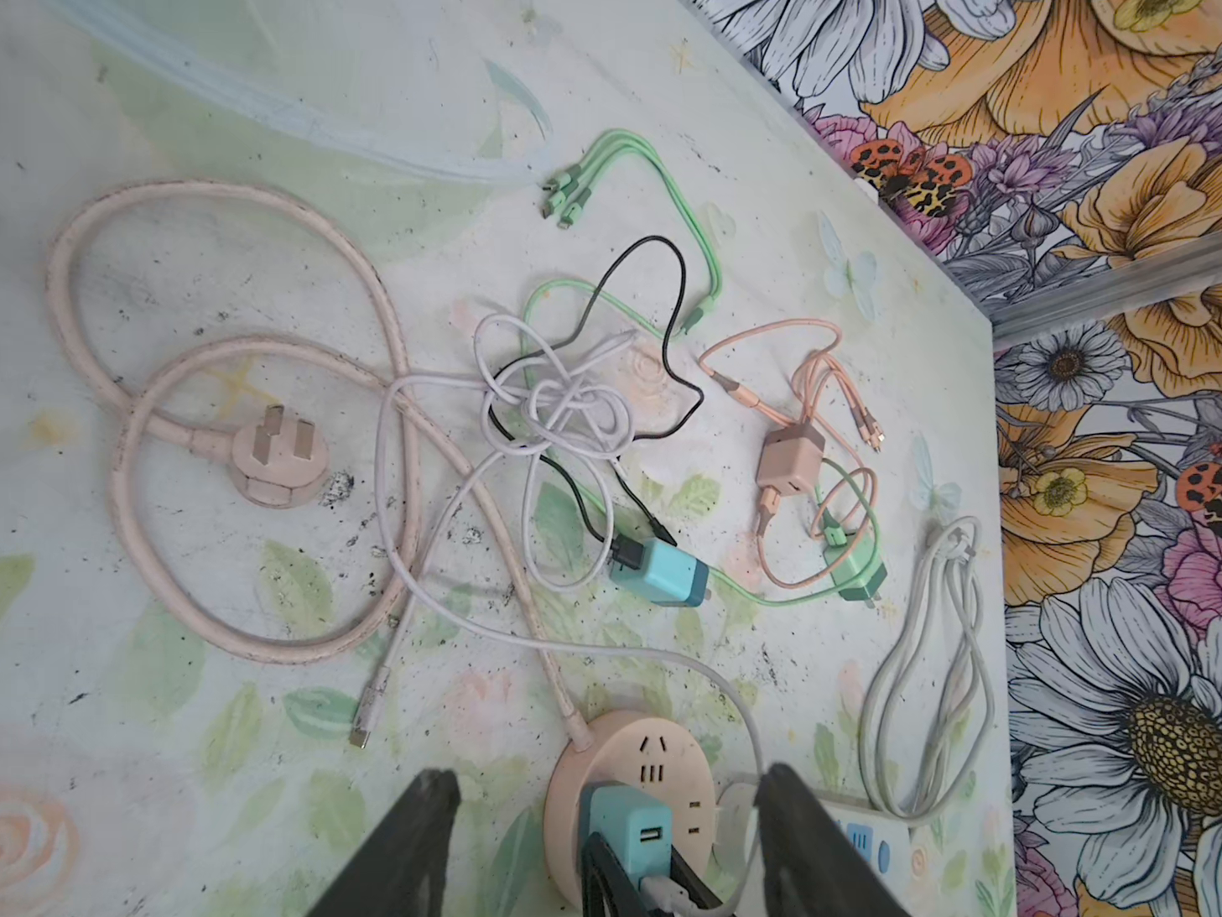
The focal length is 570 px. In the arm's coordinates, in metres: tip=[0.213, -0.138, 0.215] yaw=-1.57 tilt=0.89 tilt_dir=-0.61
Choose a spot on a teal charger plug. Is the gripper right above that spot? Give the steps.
Teal charger plug: at (658, 570)
Where the gripper would land: (338, 687)
Offset right in the picture ≈ 0.156 m
Offset up in the picture ≈ 0.053 m
Picture right, in the arm's axes = (cos(yaw), sin(yaw)) = (cos(-1.57), sin(-1.57)) = (0.001, -1.000)
Picture up, in the arm's axes = (-sin(yaw), cos(yaw)) = (1.000, 0.001)
Move = offset right × picture right + offset up × picture up = 0.156 × (0.001, -1.000) + 0.053 × (1.000, 0.001) = (0.053, -0.156) m
New position = tip + move = (0.213, -0.138) + (0.053, -0.156) = (0.266, -0.294) m
Length of the move = √(0.053² + (-0.156)²) = 0.165 m
Lined up (within 0.02 m)? 0.165 ≥ 0.02, so no
